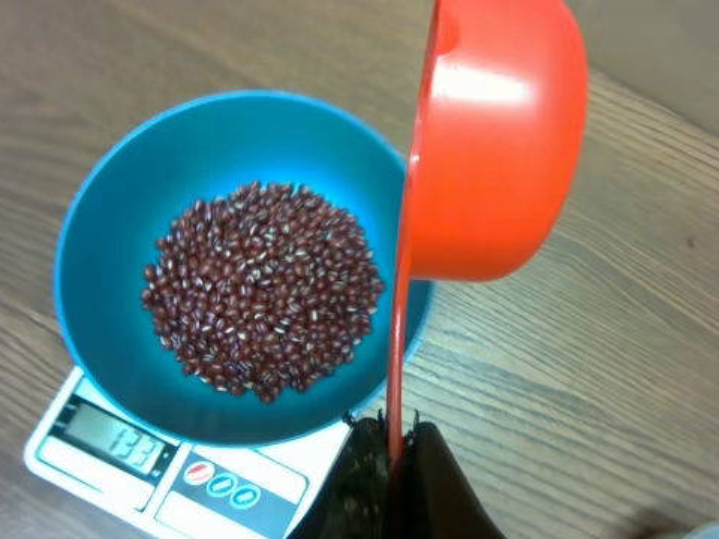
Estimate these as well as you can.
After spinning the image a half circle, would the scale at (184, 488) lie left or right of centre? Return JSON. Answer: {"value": "right"}
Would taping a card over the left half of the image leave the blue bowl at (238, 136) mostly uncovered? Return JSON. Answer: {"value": "no"}
